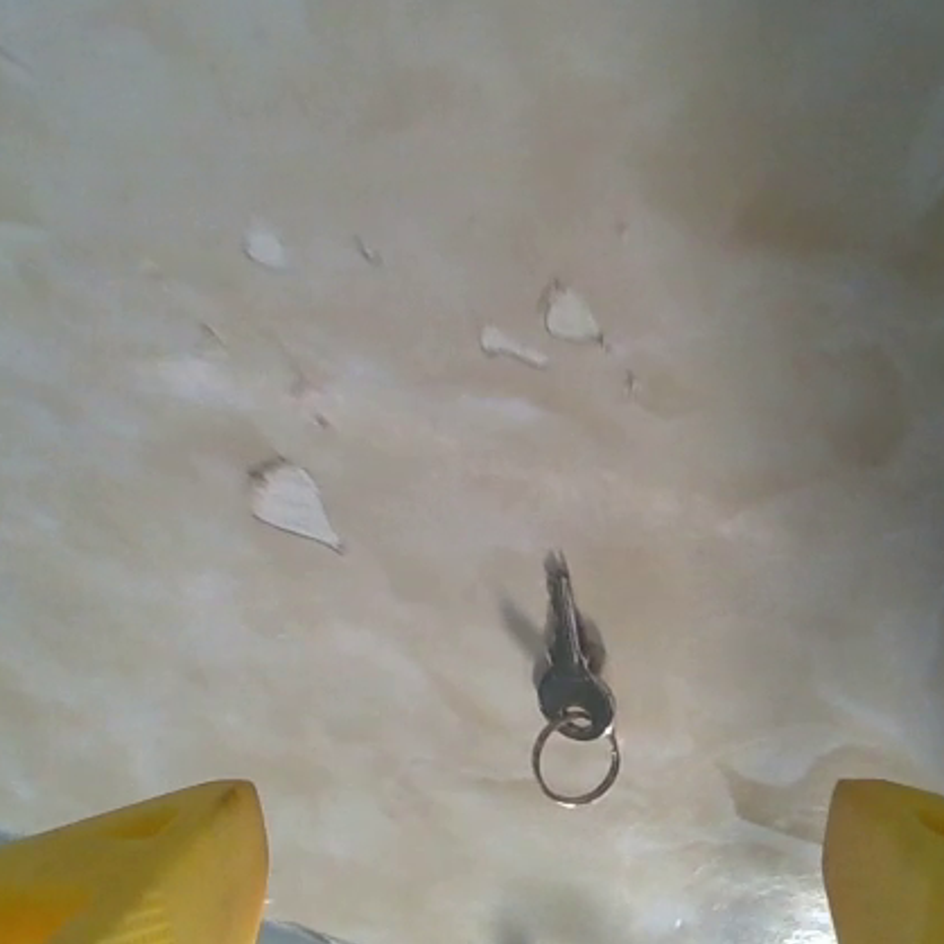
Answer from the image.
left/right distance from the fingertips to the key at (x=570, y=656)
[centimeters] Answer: The sideways correction needed to align the end effector with the key at (x=570, y=656) is 0.5 cm right.
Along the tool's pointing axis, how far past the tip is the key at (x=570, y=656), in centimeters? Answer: The gripper's remaining advance to be level with the key at (x=570, y=656) is 5.3 cm.
